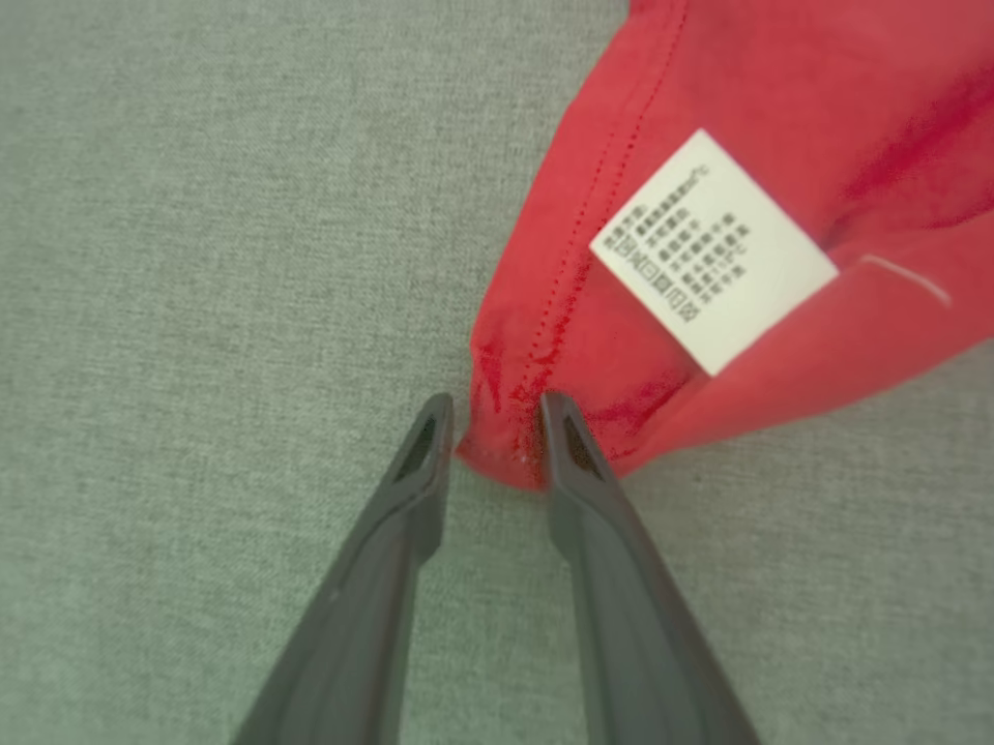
Prompt: How far should the jaws open to grab the white care label at pixel 703,246?
a. 3 cm
b. 7 cm
Response: a

Prompt: what's the real distance the cloth at pixel 933,122 to the white care label at pixel 703,246
a. 7 cm
b. 11 cm
c. 17 cm
Response: a

Prompt: What depth would a depth sensor at the camera report for the cloth at pixel 933,122?
a. 6 cm
b. 20 cm
c. 3 cm
d. 11 cm
Response: d

